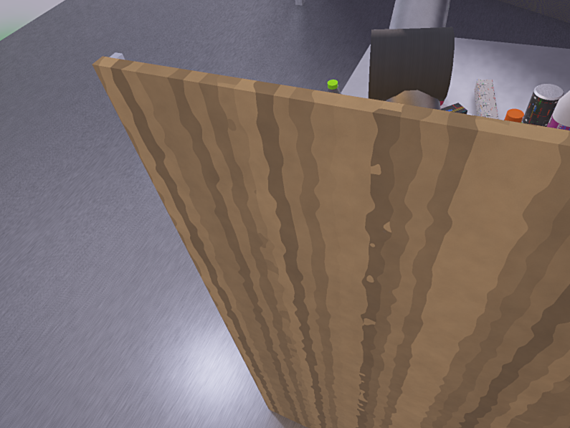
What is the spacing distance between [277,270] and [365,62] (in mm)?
1094

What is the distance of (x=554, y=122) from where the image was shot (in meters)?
1.008

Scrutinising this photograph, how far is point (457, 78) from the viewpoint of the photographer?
1.409 m

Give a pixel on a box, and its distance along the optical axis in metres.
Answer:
(485, 99), 1.260 metres

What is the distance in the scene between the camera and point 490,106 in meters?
1.236

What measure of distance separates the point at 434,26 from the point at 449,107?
2.611 ft

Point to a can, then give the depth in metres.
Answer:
(542, 105), 1.141 metres

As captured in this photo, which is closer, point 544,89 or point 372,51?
point 372,51

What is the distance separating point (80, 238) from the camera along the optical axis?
2377mm

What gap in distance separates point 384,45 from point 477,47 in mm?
1221

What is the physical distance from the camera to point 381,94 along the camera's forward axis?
54.2 cm

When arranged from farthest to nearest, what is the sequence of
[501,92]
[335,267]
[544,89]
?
[501,92] → [544,89] → [335,267]

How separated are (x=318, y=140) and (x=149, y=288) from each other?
1.858 metres

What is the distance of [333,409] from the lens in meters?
1.245

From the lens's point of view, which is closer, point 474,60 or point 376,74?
point 376,74

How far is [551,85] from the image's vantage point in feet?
3.784

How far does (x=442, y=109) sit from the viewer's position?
4.117 ft

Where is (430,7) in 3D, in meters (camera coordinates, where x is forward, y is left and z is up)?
(0.531, -0.185, 0.263)

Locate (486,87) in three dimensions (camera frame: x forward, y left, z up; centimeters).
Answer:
(129.8, -62.7, 39.5)
